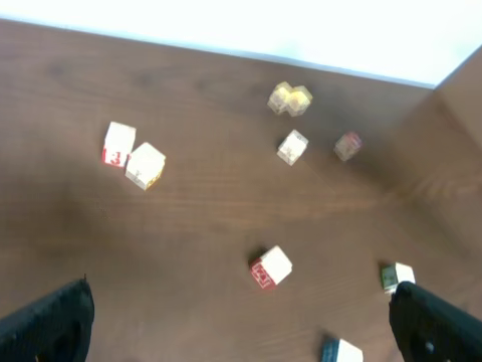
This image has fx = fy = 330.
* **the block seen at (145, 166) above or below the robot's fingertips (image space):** Above.
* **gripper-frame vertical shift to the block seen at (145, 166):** 74 mm down.
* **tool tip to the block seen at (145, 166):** 296 mm.
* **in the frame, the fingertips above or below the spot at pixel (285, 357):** Above.
